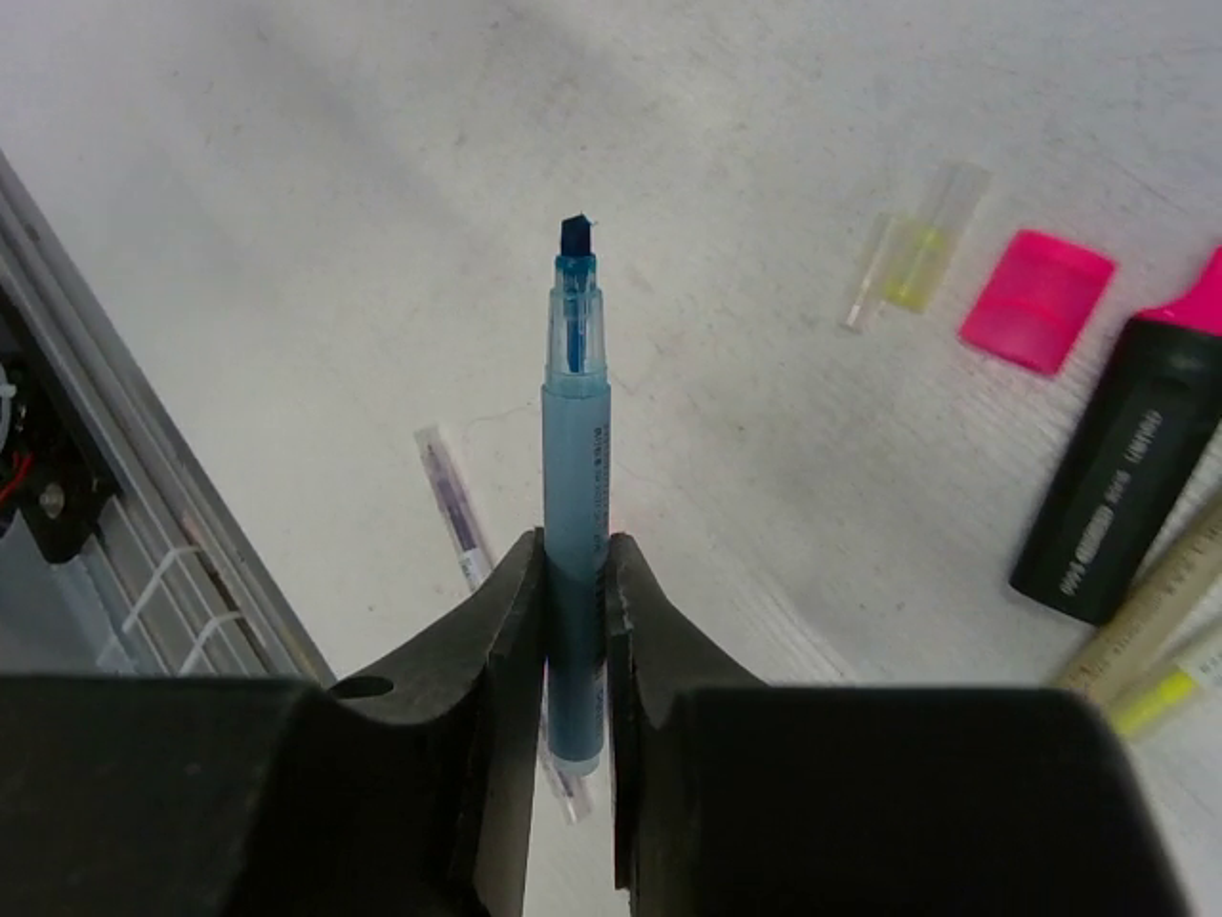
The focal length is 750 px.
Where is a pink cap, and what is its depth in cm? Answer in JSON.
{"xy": [1035, 300], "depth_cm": 18.7}
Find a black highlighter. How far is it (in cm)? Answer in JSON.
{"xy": [1119, 476], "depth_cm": 17.8}
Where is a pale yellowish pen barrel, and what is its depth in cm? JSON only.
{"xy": [1146, 623], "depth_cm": 17.8}
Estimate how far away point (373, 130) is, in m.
0.317
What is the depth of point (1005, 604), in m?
0.201
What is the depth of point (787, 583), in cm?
22.9
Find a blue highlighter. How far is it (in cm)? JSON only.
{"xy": [573, 432], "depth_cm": 11.8}
